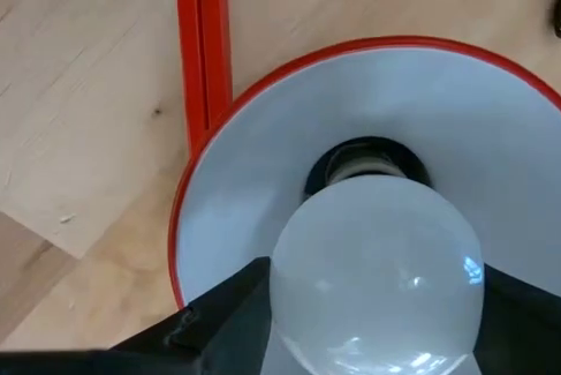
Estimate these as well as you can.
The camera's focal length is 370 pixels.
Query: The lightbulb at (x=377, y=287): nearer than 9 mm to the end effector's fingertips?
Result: No
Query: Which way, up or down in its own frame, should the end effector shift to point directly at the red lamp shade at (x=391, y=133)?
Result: Up
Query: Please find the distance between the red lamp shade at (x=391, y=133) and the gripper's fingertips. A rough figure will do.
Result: Roughly 4 cm
